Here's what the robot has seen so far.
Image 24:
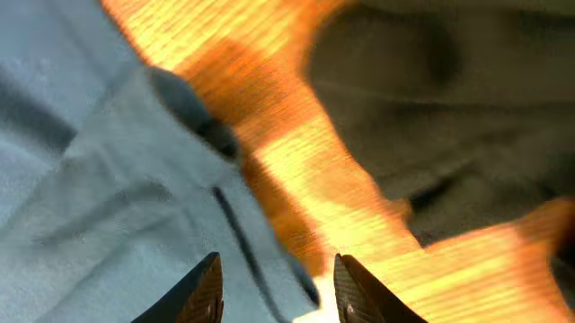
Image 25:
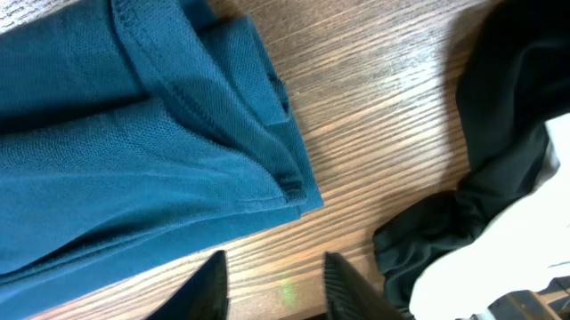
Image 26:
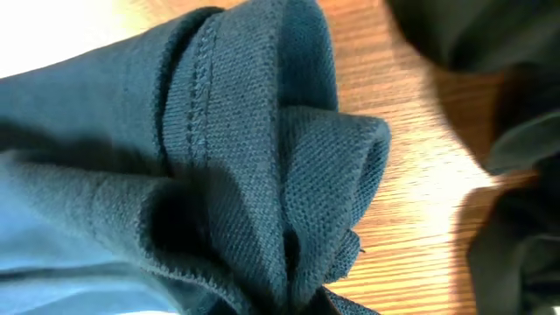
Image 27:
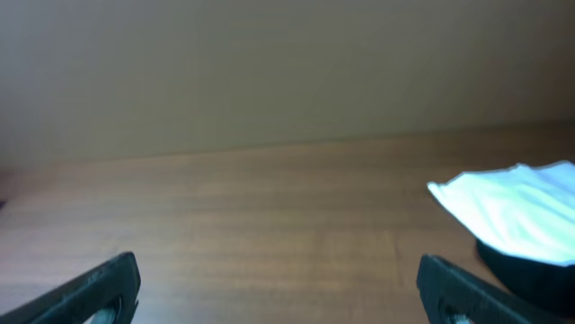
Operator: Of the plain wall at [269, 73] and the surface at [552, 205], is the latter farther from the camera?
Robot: no
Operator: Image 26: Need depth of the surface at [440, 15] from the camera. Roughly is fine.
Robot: approximately 0.12 m
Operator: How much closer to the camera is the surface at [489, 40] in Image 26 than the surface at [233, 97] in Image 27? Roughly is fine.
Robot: 0.51 m
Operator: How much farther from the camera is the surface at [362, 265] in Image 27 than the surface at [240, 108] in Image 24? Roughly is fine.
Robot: 0.25 m
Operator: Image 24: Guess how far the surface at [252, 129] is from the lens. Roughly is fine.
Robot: approximately 0.12 m
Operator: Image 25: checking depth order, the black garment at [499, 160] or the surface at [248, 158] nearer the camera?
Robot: the surface at [248, 158]
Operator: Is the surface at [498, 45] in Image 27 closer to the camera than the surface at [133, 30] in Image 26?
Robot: no
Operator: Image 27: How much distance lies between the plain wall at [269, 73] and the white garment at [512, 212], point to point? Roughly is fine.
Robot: approximately 0.46 m
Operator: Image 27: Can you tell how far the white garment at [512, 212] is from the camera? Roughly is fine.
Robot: approximately 0.39 m
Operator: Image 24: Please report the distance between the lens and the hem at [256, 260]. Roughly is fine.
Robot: approximately 0.14 m
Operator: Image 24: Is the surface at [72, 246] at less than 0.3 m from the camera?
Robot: yes
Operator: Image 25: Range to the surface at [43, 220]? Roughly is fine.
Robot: approximately 0.15 m
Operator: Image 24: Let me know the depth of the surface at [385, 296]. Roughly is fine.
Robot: approximately 0.06 m
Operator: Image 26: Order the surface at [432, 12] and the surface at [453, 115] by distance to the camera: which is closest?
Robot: the surface at [432, 12]
